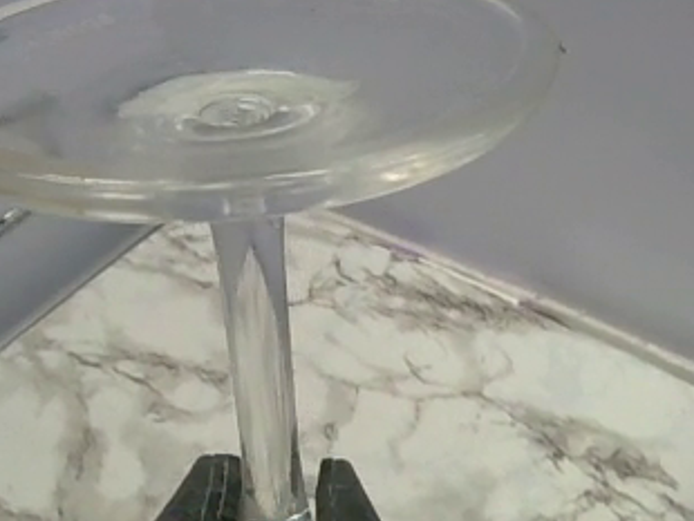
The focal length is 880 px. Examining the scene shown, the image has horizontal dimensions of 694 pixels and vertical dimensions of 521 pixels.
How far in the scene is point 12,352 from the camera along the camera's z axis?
0.631 m

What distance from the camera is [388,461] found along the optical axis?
518mm

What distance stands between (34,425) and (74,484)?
6.4 cm

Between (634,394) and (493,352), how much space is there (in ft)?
0.300

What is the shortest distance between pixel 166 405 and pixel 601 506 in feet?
0.918

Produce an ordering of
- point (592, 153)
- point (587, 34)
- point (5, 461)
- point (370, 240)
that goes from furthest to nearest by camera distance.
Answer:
1. point (370, 240)
2. point (5, 461)
3. point (592, 153)
4. point (587, 34)

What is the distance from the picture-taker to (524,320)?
591 millimetres

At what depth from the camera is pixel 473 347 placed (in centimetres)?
57.9

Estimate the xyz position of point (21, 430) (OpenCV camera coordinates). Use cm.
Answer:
(-21.9, 11.4, 57.3)

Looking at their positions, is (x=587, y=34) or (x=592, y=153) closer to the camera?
(x=587, y=34)

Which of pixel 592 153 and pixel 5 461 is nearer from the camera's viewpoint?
pixel 592 153

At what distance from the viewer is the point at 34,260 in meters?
0.698

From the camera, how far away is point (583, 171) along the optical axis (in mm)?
525

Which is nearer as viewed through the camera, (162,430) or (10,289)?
(162,430)

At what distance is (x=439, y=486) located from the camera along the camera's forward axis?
0.502 m

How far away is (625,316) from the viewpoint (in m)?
0.572

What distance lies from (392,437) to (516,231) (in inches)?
6.48

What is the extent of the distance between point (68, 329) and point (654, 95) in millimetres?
426

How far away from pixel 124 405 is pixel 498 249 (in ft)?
0.910

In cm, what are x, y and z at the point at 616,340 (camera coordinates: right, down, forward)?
(17.3, 5.3, 56.8)

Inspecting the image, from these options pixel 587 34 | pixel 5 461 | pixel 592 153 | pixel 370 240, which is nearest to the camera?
pixel 587 34

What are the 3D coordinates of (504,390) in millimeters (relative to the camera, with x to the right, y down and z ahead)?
(99, 82, 548)

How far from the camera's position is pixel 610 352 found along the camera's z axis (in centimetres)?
56.2
